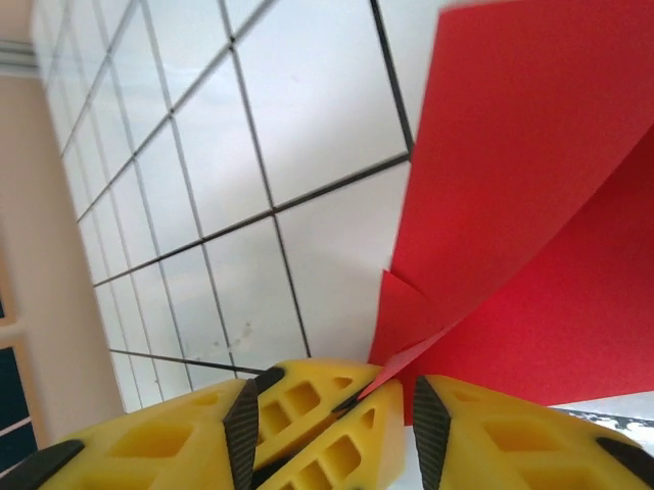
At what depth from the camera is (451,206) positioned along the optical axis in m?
0.150

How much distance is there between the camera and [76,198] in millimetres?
590

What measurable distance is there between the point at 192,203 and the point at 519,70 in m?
0.245

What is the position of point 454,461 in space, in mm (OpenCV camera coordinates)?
(22, 36, 69)

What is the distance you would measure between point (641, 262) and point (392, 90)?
10.2 centimetres

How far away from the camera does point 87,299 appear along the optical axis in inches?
24.81

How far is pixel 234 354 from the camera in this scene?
0.303 metres

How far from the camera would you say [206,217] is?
29.4 centimetres

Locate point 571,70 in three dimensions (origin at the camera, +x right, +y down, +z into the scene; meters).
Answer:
(0.070, -0.051, 0.114)

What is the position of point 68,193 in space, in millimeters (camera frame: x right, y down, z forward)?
(-414, -90, 642)

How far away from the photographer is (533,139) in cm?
12.4

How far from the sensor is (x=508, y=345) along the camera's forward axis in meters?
0.142

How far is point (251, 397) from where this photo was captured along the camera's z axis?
0.093m

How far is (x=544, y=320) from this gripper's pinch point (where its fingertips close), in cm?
8.0

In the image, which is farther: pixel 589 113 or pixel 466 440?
pixel 589 113

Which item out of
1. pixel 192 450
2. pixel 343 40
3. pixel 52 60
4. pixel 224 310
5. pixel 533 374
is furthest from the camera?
pixel 52 60

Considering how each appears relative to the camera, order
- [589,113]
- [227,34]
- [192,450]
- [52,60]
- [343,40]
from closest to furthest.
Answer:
[192,450] < [589,113] < [343,40] < [227,34] < [52,60]

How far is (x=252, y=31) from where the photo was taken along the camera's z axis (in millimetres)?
215

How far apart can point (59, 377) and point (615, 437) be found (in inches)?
27.88

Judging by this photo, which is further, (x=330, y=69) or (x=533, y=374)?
(x=330, y=69)

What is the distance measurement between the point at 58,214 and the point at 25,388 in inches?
10.24

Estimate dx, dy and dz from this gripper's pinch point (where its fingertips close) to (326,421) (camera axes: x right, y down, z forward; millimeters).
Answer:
(-2, 25, 46)

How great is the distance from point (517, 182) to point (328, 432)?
0.341 ft

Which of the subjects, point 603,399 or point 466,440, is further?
point 603,399

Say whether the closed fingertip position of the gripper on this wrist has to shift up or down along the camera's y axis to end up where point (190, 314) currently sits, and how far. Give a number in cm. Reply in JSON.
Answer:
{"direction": "down", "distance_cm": 2.3}

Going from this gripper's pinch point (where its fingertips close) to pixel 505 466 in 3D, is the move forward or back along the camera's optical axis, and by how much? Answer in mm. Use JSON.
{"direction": "back", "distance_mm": 37}

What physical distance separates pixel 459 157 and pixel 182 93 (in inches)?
8.75
